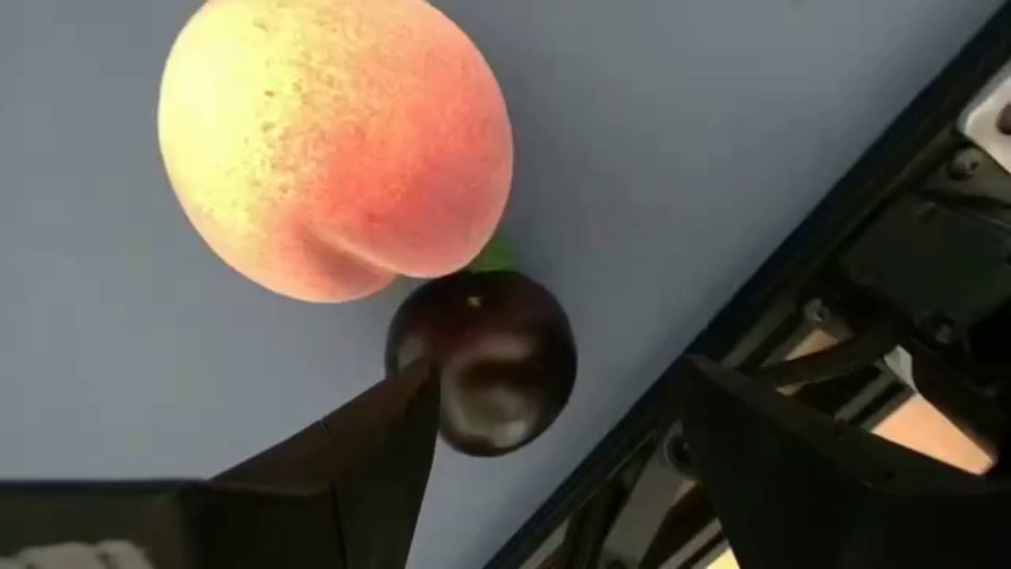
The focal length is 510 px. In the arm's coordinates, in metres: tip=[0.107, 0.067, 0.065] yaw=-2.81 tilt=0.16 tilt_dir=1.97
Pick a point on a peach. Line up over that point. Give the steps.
Peach: at (335, 146)
Spot straight below the gripper: (536, 228)
Error right in the picture ≈ -0.042 m
Error up in the picture ≈ 0.046 m
Picture right, in the arm's axes = (cos(yaw), sin(yaw)) = (cos(-2.81), sin(-2.81)) = (-0.946, -0.326)
Picture up, in the arm's axes = (-sin(yaw), cos(yaw)) = (0.326, -0.946)
Move = error right × picture right + error up × picture up = -0.042 × (-0.946, -0.326) + 0.046 × (0.326, -0.946) = (0.055, -0.030) m
Goal = tip + move = (0.107, 0.067) + (0.055, -0.030) = (0.162, 0.037) m
Length of the move = √(0.055² + (-0.030)²) = 0.063 m
Already lined up (within 0.02 m)? 0.063 ≥ 0.02, so no
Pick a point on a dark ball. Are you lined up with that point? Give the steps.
Dark ball: at (482, 359)
Spot straight below the gripper: (536, 228)
Error right in the picture ≈ -0.017 m
Error up in the picture ≈ -0.016 m
Picture right, in the arm's axes = (cos(yaw), sin(yaw)) = (cos(-2.81), sin(-2.81)) = (-0.946, -0.326)
Picture up, in the arm's axes = (-sin(yaw), cos(yaw)) = (0.326, -0.946)
Move = error right × picture right + error up × picture up = -0.017 × (-0.946, -0.326) + (-0.016) × (0.326, -0.946) = (0.011, 0.021) m
Goal = tip + move = (0.107, 0.067) + (0.011, 0.021) = (0.118, 0.088) m
Length of the move = √(0.011² + 0.021²) = 0.024 m
Lined up (within 0.02 m)? 0.024 ≥ 0.02, so no
